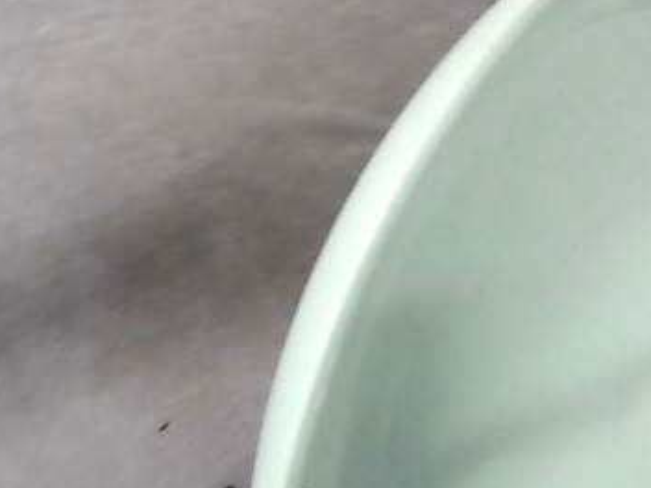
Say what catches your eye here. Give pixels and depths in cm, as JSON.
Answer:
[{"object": "pale green plate", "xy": [576, 357], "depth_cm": 15.8}]

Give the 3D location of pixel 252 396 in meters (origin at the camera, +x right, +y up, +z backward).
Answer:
(-0.038, -0.081, -0.435)

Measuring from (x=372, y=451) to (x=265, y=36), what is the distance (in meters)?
0.472

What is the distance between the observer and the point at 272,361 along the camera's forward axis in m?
0.446

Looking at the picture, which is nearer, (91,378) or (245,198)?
(91,378)

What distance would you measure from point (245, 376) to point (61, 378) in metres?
0.098

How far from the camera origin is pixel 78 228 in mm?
484

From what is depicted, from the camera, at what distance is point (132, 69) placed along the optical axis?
0.550 meters

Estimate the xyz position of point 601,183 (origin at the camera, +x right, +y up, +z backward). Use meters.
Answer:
(0.047, 0.010, -0.148)

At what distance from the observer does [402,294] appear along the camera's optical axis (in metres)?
0.130

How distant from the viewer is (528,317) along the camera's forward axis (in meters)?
0.148

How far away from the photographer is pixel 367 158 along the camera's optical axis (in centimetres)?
52.1

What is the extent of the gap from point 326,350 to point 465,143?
4.6cm

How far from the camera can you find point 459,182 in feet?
0.424

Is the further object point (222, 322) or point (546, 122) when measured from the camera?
point (222, 322)

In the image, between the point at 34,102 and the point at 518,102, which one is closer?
the point at 518,102

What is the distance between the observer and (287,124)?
0.531 metres

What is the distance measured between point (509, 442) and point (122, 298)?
34.1cm
